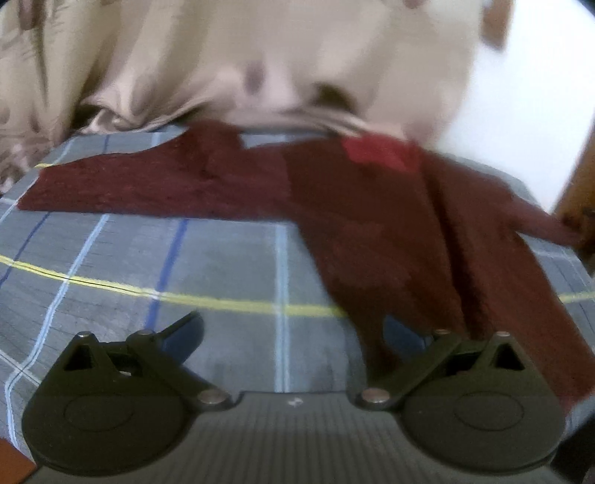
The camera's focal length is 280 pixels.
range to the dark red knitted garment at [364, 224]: 11 in
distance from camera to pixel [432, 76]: 18 in
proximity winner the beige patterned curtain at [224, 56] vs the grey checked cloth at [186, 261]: the grey checked cloth
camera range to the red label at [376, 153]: 17 in
